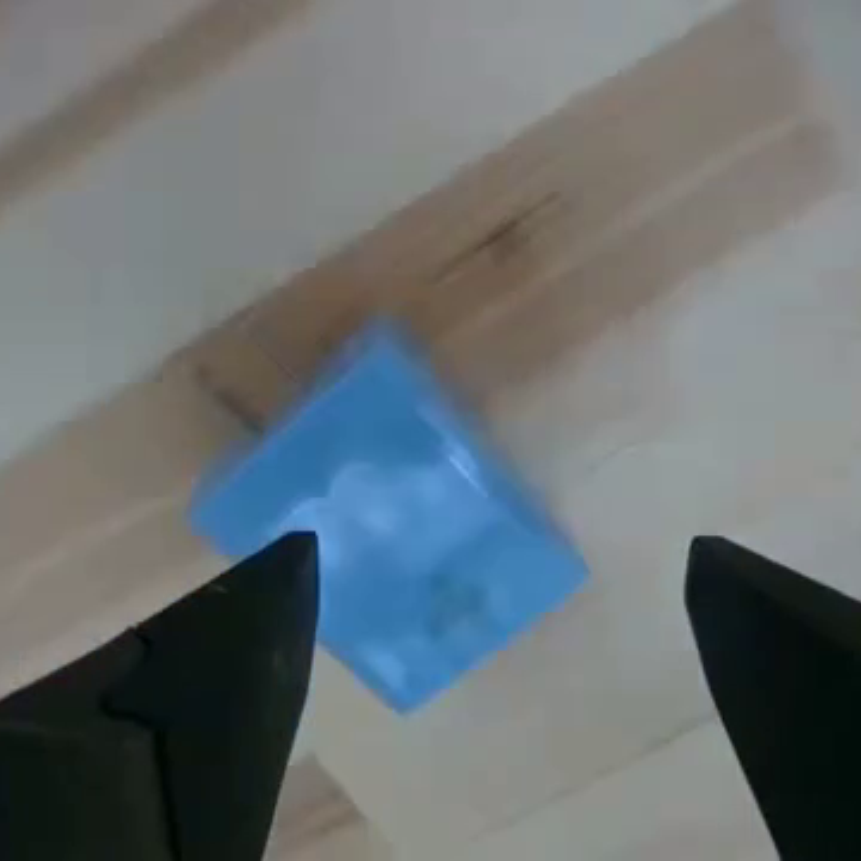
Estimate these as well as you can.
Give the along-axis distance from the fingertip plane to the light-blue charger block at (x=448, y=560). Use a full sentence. In the gripper's forward direction, the gap from the tips to the light-blue charger block at (x=448, y=560) measures 20 millimetres.
